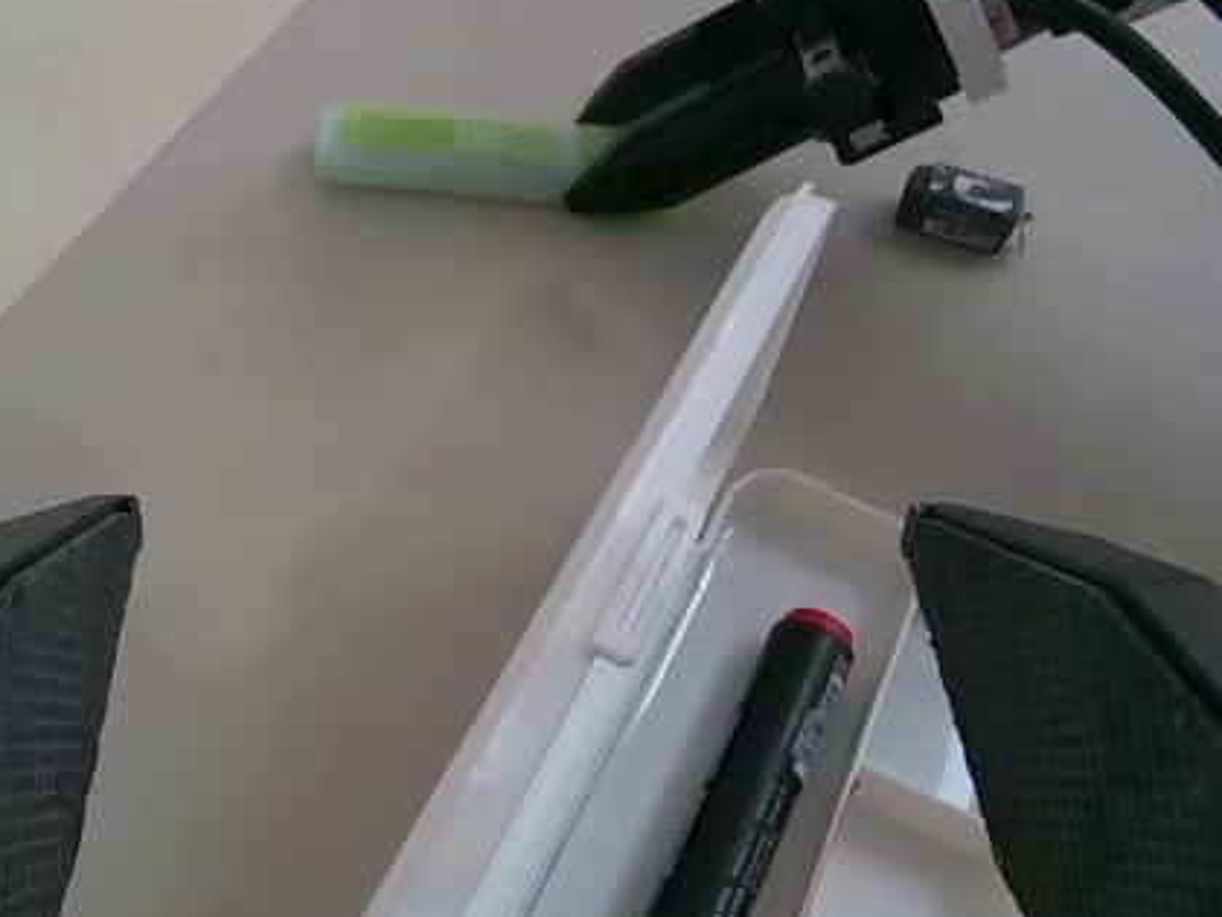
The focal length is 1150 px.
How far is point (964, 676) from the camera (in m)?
0.093
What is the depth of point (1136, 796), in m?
0.069
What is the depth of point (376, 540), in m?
0.271
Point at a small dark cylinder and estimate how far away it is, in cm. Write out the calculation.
Position in the image: (961, 205)
Opposite edges: (904, 193), (1022, 225)
Size in pixels = sqrt((1022 - 904)^2 + (225 - 193)^2) = 122 px
Real size ≈ 3.2 cm
Depth = focal length * real size / size in pixels = 1150 * 3.2 / 122 = 30.2 cm
